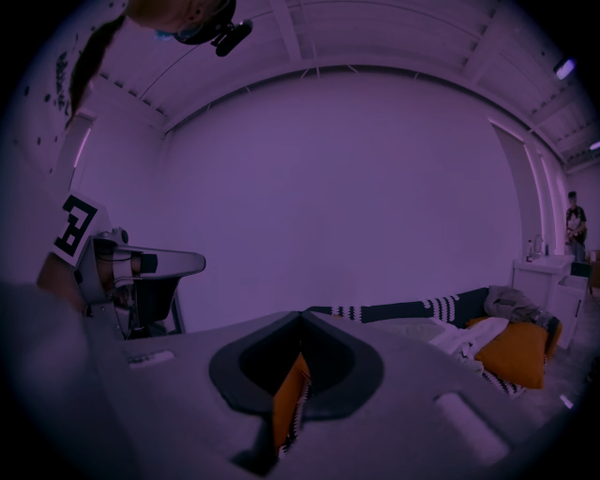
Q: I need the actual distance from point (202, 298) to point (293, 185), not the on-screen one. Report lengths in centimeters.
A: approximately 119.5 centimeters
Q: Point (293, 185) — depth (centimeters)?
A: approximately 90.4 centimeters
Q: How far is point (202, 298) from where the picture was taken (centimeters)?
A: approximately 103.6 centimeters
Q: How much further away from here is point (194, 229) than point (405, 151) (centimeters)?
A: approximately 31.0 centimeters
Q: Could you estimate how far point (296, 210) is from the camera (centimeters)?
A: approximately 89.5 centimeters
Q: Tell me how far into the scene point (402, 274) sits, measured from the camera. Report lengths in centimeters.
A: approximately 75.5 centimeters
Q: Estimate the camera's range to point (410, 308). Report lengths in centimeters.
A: approximately 67.6 centimeters
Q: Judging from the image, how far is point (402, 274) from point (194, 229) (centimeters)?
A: approximately 161.8 centimeters
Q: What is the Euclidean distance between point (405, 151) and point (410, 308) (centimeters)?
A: approximately 103.3 centimeters
